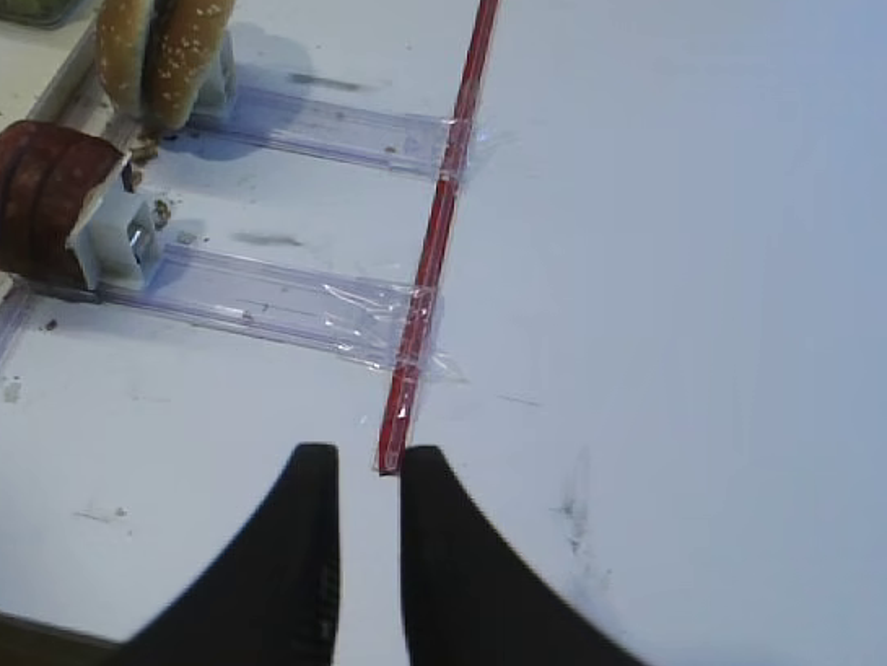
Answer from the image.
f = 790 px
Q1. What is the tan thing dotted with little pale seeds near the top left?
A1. It looks like a sesame seed bun standing on its edge.

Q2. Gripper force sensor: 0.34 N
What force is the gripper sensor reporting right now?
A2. The gripper force sensor reads 0.34 N.

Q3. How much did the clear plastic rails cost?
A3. Can't tell from the photo.

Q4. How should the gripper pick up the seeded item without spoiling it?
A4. Close the jaws gently around its sides, since bread is soft and squashes easily.

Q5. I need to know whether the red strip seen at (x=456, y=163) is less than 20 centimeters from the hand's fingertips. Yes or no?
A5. no

